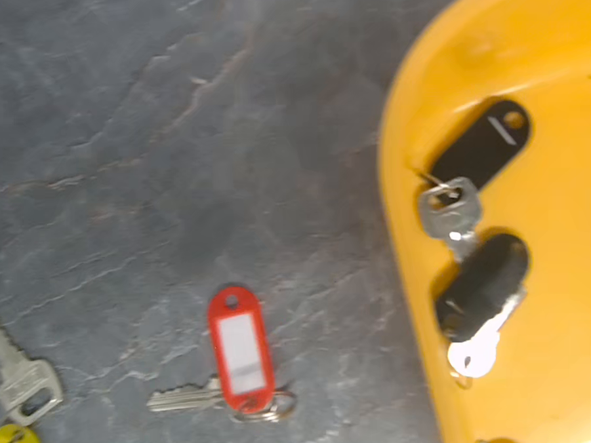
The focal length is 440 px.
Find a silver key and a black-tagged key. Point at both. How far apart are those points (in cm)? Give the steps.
Silver key: at (29, 377), depth ≈ 18.5 cm
Black-tagged key: at (488, 281), depth ≈ 17.9 cm
Difference across the image ≈ 19.5 cm
Depth difference = 18.5 - 17.9 = 0.6 cm
Distance = √(difference across the image² + depth difference²) = √(19.5² + 0.6²) = 19.5 cm
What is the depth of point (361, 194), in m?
0.187
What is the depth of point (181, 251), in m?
0.186
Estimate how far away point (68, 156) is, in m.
0.186
